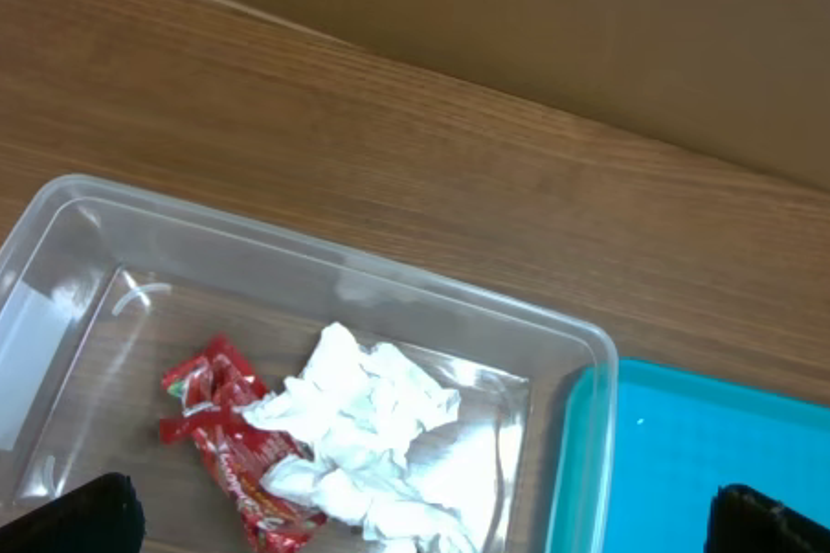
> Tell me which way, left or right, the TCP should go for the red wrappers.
left
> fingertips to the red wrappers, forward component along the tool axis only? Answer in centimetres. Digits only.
19.2
